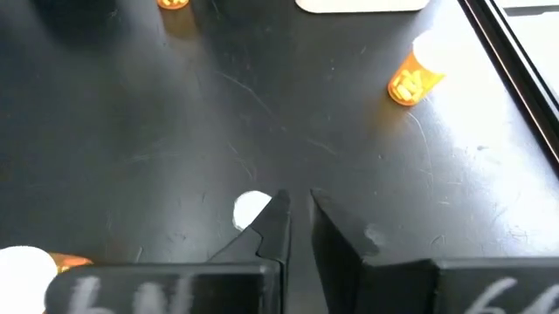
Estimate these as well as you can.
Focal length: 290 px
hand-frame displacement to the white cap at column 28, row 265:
Left: 6.0 in; down: 2.3 in; forward: 1.3 in
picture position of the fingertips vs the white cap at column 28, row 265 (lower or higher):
Higher
